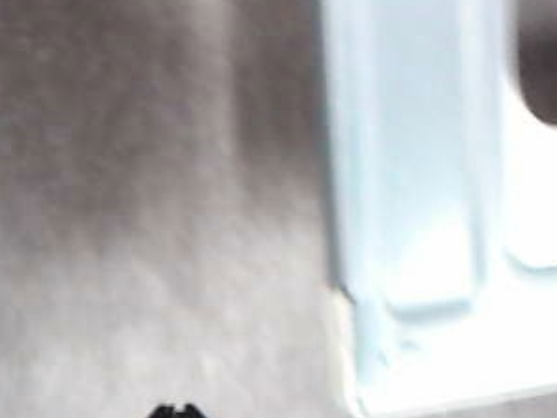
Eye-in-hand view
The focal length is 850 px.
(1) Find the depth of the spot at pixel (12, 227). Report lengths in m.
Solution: About 0.157 m
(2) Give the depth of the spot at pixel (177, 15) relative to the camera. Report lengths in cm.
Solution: About 16.6 cm
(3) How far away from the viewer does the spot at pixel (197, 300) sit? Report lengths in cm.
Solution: About 17.4 cm
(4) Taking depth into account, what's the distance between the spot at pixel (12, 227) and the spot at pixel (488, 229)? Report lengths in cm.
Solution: About 8.5 cm
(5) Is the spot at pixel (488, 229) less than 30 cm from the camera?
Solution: Yes
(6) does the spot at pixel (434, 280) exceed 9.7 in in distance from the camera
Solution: No
